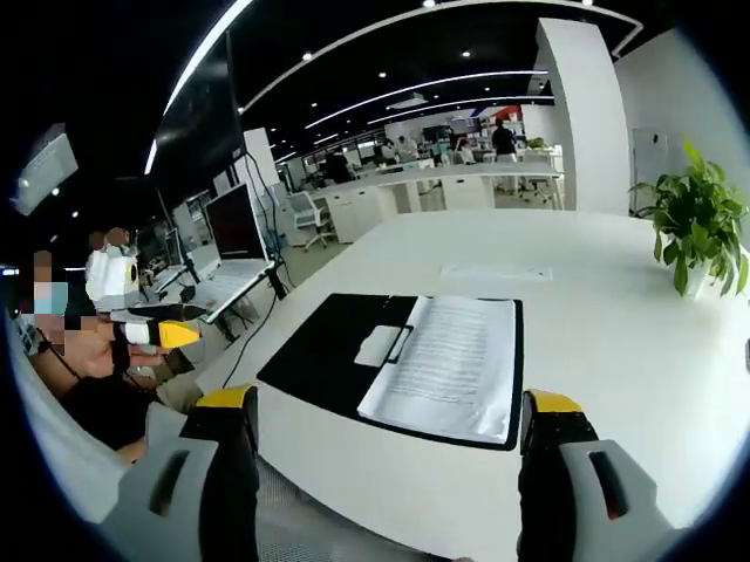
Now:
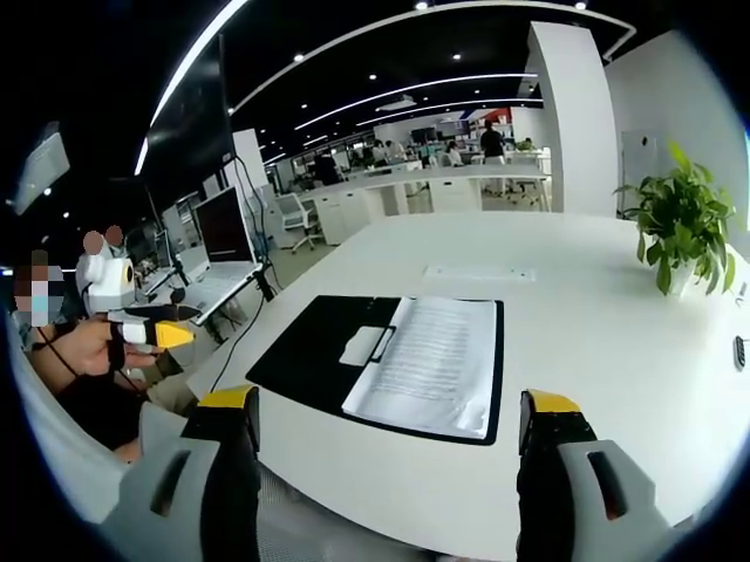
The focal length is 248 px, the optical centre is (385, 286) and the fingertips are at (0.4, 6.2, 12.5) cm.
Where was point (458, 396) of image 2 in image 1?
[478, 400]
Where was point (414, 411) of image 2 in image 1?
[433, 415]
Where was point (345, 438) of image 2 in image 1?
[357, 441]
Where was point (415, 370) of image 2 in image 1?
[433, 372]
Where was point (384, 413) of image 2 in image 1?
[402, 417]
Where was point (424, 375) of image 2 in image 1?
[443, 377]
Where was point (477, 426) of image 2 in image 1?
[498, 431]
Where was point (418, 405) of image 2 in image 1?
[438, 409]
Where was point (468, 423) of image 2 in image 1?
[489, 428]
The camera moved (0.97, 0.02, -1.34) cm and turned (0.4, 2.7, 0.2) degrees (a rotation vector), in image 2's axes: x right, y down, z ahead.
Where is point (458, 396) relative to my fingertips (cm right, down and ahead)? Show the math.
Same point in image 1: (478, 400)
Lens distortion: too large to triangulate
Depth by eye ≈ 31.7 cm
Right of the camera ≈ 10.5 cm
Down from the camera ≈ 15.6 cm
Offset = (right, down, depth) − fingertips = (10.5, 15.6, 31.7) − (0.4, 6.2, 12.5) = (10.1, 9.4, 19.2) cm
Between the fingers? no
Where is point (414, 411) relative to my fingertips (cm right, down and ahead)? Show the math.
Same point in image 1: (433, 415)
Lens distortion: too large to triangulate
Depth by eye ≈ 31.3 cm
Right of the camera ≈ 4.1 cm
Down from the camera ≈ 17.5 cm
Offset = (right, down, depth) − fingertips = (4.1, 17.5, 31.3) − (0.4, 6.2, 12.5) = (3.7, 11.3, 18.8) cm
Between the fingers? no
